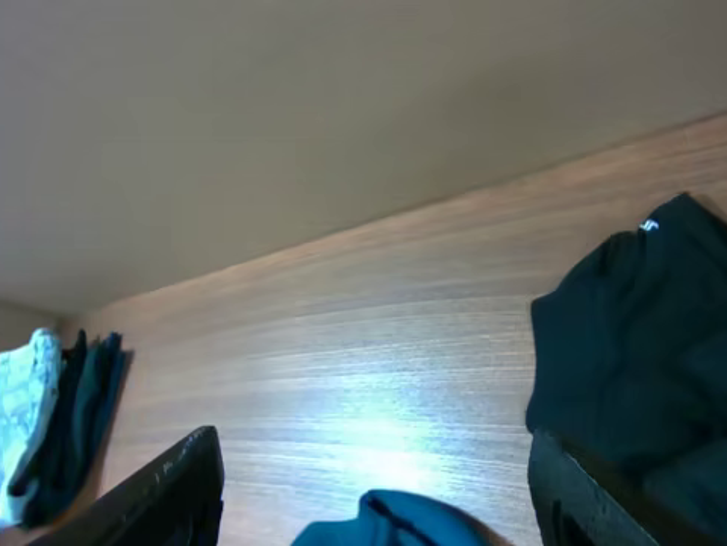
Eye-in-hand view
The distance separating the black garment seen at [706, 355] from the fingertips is 22.3 centimetres.
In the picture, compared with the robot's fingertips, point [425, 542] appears lower.
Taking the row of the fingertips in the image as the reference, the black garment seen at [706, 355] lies above it.
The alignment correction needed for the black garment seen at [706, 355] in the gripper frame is 16.2 centimetres right and 7.1 centimetres down.
